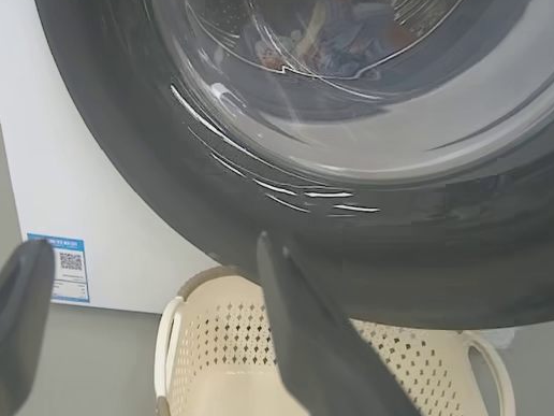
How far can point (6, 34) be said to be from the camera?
1.341 feet

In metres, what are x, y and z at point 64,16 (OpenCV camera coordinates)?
(-0.162, -0.147, 0.375)

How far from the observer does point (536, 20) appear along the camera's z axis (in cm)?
45.2

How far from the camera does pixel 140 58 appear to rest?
16.13 inches

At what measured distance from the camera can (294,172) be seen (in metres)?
0.48

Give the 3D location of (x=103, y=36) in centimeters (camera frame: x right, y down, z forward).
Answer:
(-13.6, -13.6, 39.3)

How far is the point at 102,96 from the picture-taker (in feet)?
1.38

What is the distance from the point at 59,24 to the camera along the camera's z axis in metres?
0.38

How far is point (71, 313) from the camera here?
0.63 meters

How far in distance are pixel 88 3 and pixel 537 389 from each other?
616mm

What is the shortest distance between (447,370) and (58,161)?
16.79 inches

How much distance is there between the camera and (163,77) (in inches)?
16.80

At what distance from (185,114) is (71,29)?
0.12 m

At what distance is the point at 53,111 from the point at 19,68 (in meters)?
0.05

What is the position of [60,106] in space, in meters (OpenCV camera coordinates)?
(-0.198, -0.091, 0.455)

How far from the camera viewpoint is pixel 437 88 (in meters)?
0.48
